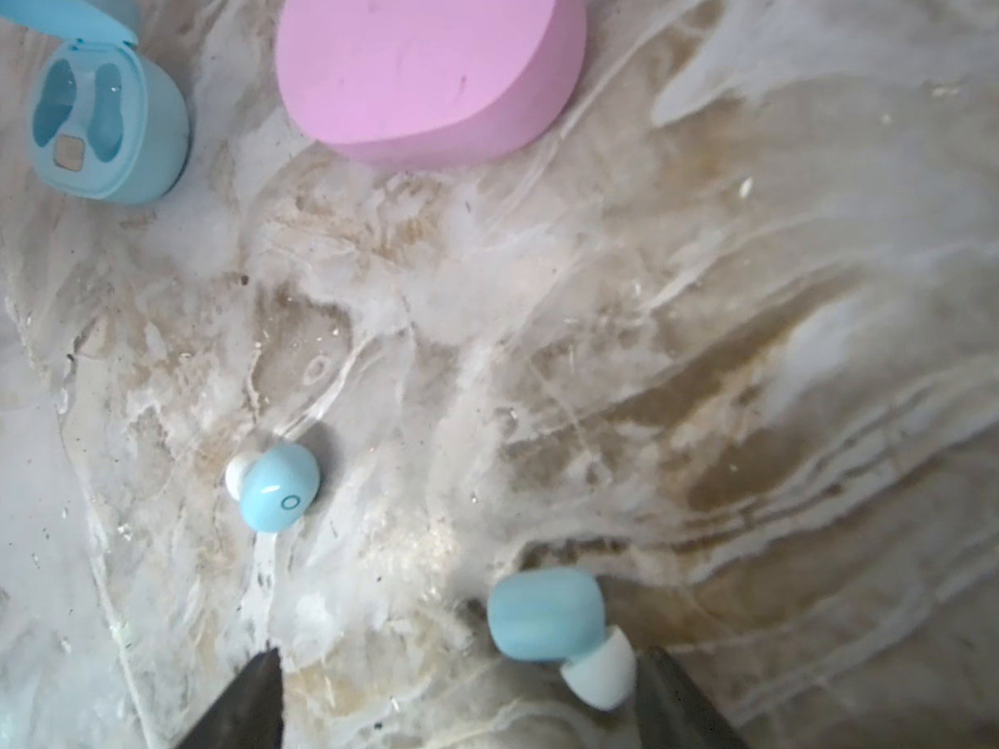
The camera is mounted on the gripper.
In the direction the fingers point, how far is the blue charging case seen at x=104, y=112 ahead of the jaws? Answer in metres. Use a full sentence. Measured along the approach axis, the fingertips are short of the blue charging case seen at x=104, y=112 by 0.106 metres.
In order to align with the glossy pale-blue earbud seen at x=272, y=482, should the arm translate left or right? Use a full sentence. The lateral correction needed for the glossy pale-blue earbud seen at x=272, y=482 is to the left.
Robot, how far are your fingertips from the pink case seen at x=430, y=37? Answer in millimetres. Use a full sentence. The pink case seen at x=430, y=37 sits 102 millimetres from the gripper's fingertips.
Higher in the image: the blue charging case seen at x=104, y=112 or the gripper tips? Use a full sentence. The blue charging case seen at x=104, y=112 is higher in the image.
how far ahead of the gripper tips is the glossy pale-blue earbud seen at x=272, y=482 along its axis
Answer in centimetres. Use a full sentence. Counting only the direction the gripper points, the glossy pale-blue earbud seen at x=272, y=482 is ahead of the jaw tips by 3.9 centimetres.
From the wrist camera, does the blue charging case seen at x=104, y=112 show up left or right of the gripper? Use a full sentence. Aligning the TCP with the blue charging case seen at x=104, y=112 requires a shift to the left.
